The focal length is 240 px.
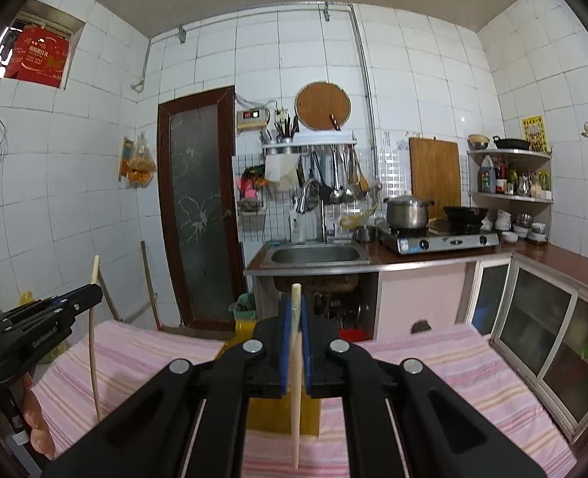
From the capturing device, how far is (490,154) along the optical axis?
48.60 inches

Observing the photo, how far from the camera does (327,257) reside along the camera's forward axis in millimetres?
1189

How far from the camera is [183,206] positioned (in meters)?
1.646

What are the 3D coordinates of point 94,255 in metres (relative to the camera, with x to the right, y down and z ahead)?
(-1.305, 0.111, 1.149)

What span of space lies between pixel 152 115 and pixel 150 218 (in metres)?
0.848

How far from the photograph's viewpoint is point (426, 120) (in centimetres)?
139.0

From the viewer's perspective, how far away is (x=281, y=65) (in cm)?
137.0

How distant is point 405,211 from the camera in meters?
1.142

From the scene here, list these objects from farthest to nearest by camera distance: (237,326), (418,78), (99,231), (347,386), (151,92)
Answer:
(151,92) → (418,78) → (99,231) → (237,326) → (347,386)

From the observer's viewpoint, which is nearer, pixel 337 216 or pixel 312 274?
pixel 312 274

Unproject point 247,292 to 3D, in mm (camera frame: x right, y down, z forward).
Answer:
(-345, 401, 1730)

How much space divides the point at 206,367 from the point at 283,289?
3.742 ft

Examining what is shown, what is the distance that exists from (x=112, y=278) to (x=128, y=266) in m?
0.204

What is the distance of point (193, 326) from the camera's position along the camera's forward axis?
185.3 cm

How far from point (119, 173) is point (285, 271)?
1463mm

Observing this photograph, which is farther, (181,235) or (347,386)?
(181,235)

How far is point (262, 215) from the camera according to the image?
5.217ft
